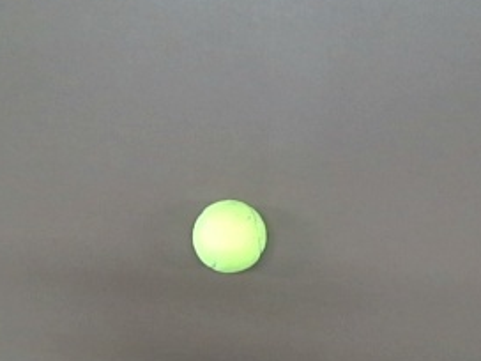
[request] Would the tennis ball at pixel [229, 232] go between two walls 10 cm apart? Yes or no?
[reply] Yes.
